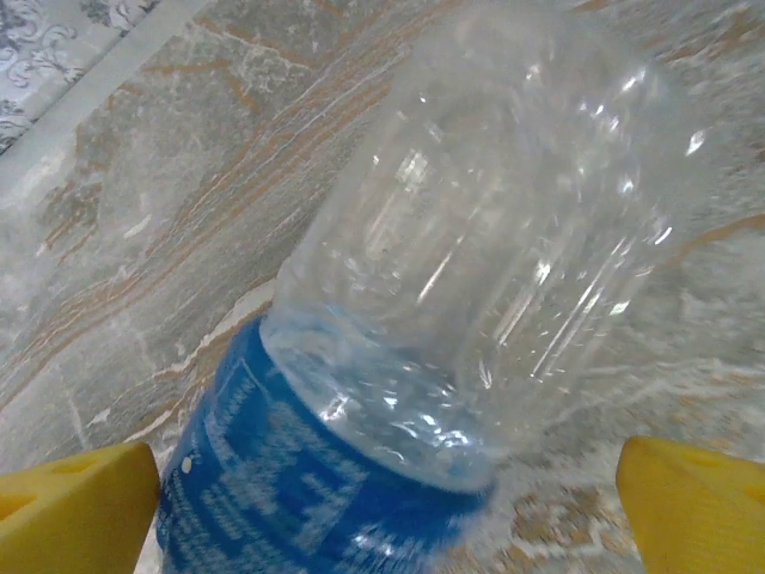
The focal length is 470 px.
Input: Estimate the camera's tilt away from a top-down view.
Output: 19°
